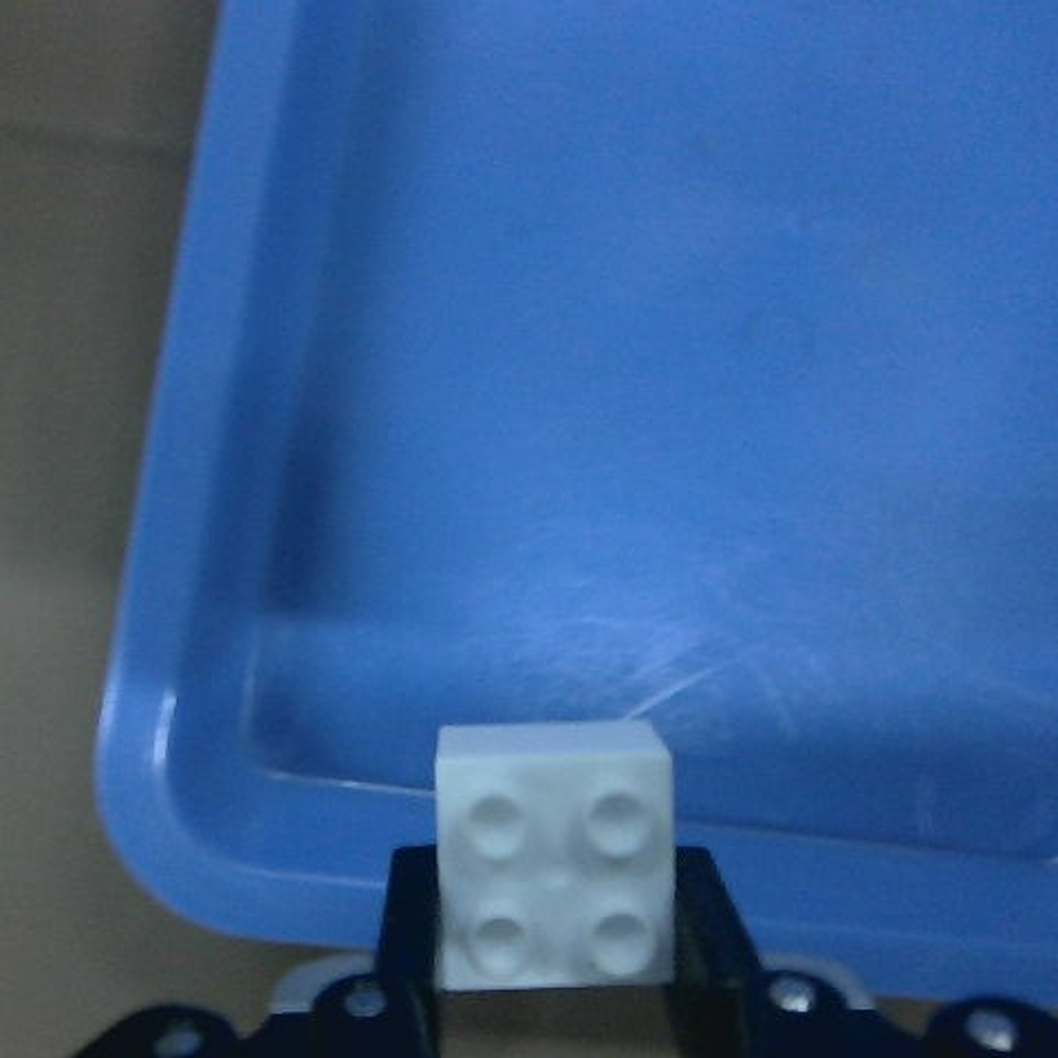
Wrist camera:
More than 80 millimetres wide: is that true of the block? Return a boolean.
false
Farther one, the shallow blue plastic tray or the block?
the shallow blue plastic tray
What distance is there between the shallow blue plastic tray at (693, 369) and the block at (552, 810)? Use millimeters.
roughly 135 millimetres
